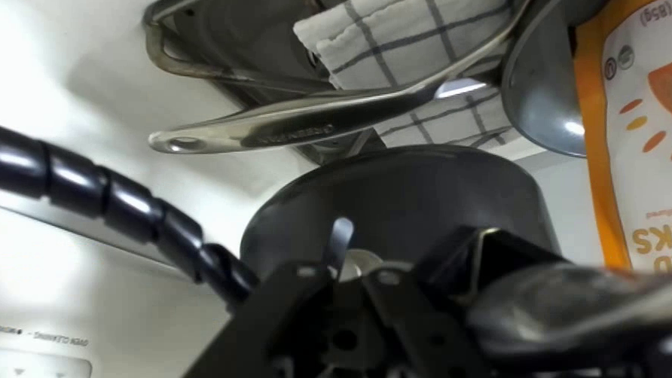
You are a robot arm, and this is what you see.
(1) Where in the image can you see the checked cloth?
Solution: <407, 26>
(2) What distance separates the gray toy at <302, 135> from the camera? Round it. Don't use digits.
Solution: not visible
